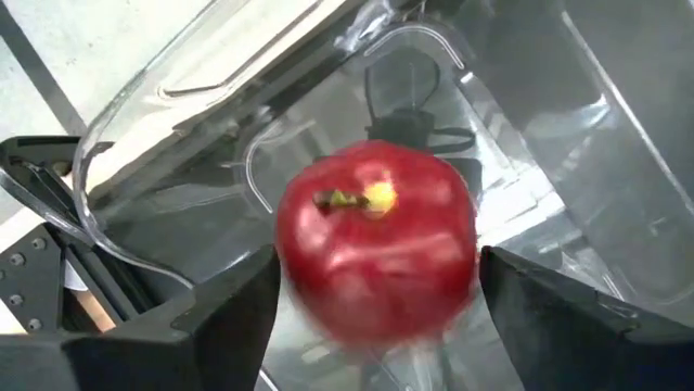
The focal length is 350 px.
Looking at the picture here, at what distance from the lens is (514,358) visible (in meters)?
0.088

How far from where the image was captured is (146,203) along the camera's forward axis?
0.760ft

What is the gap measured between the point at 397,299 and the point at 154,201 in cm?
20.0

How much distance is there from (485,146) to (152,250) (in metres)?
0.227

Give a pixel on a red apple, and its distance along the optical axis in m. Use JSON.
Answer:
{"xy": [373, 250], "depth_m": 0.092}

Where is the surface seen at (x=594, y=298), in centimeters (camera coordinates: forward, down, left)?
(7.0, 2.0, -5.0)

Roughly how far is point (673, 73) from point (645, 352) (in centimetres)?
20.3

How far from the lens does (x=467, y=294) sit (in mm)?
101

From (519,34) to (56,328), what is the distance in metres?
0.340

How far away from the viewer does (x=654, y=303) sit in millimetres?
205

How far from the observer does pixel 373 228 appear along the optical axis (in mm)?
95

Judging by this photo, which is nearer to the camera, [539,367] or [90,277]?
[539,367]

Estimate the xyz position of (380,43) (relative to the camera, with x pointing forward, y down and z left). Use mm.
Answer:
(197, -87, -17)

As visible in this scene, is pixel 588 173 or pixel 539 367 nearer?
pixel 539 367

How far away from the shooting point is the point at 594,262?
0.671 feet

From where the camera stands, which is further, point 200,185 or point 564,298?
point 200,185

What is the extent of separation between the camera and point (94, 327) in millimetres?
246

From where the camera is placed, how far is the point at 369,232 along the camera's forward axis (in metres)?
0.094
